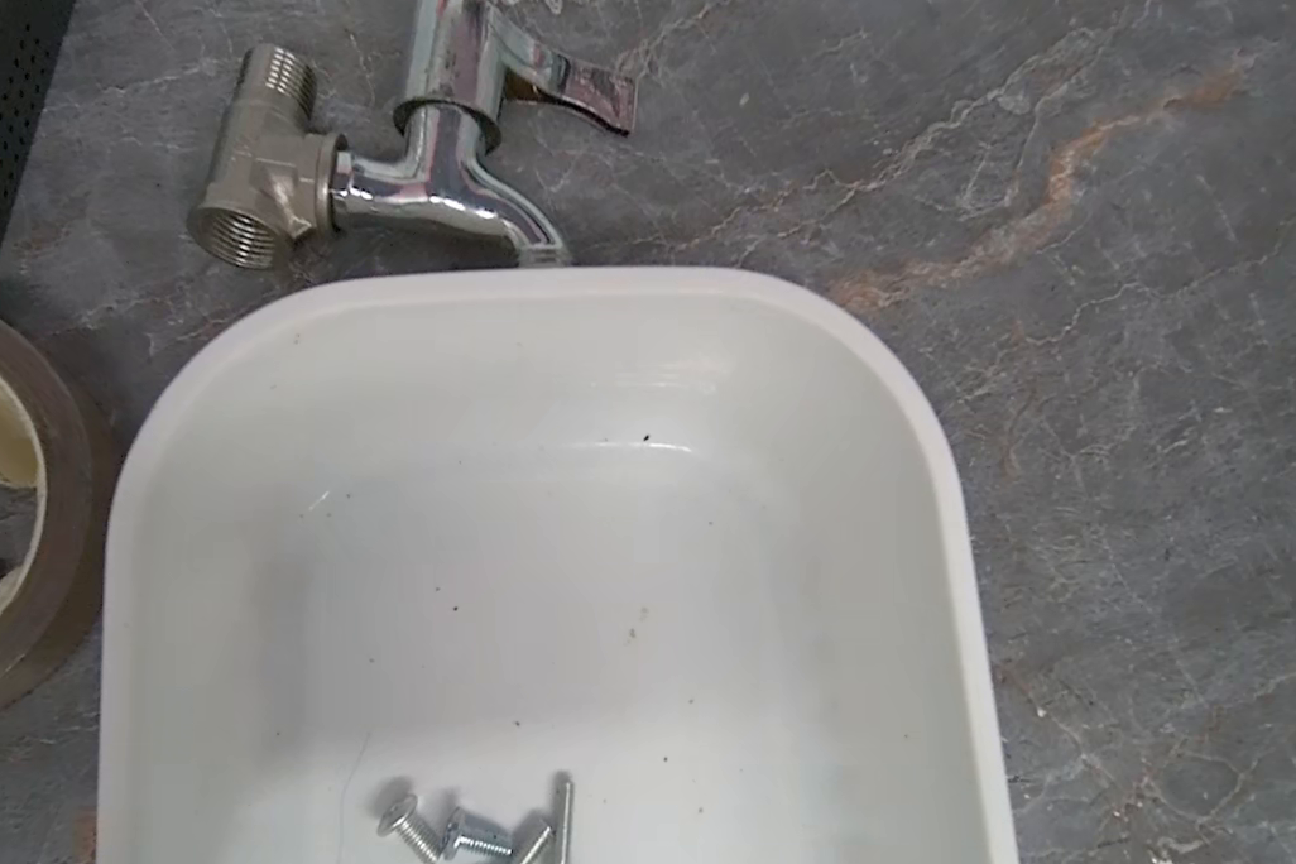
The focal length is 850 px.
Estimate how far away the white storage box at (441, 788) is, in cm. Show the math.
Real size ≈ 16.3 cm
Endpoints: (99, 788), (1007, 788)
Apparent size = 1007 - 99 = 908 px
Depth = focal length · real size / apparent size = 850 · 16.3 / 908 = 15.3 cm
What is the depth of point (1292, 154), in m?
0.27
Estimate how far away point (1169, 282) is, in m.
0.25
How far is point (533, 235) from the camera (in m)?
0.22
